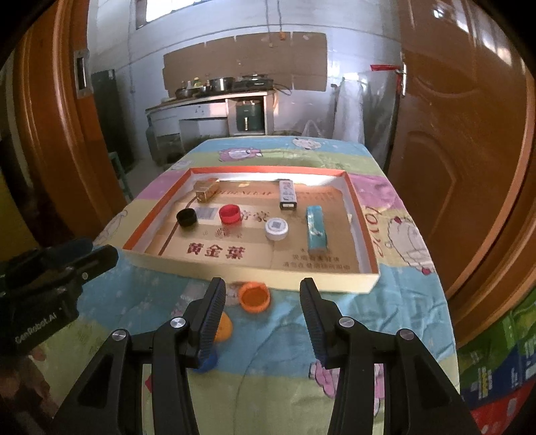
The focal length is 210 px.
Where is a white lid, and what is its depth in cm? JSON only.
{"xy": [276, 227], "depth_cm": 25.8}
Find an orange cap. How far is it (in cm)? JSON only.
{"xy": [254, 295], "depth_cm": 19.6}
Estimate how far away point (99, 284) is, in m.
0.209
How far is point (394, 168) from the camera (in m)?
0.905
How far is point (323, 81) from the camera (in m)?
1.587
